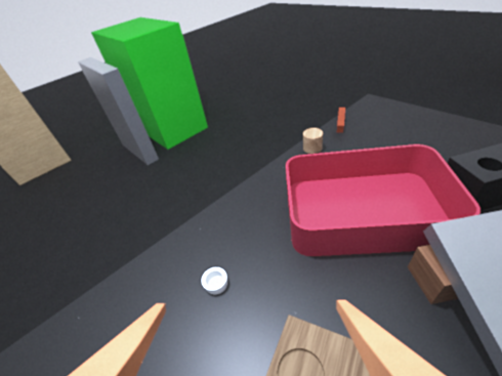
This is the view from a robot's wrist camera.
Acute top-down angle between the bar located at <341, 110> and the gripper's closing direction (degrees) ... 74
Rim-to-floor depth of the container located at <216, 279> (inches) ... 0.5
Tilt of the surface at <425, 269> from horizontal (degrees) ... 89
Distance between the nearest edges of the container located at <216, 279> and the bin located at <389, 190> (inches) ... 4.1
